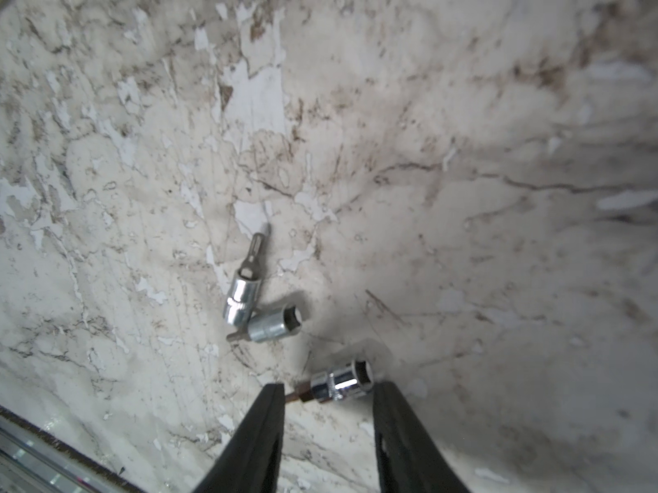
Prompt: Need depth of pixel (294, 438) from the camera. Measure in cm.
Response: 11.8 cm.

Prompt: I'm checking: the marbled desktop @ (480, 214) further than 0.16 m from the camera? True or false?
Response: False.

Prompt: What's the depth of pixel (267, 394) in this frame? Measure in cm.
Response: 8.7 cm.

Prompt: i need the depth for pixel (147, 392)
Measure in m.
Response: 0.147 m.

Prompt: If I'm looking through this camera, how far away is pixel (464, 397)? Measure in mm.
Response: 89 mm.

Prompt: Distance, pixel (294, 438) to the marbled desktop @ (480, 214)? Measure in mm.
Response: 110 mm.

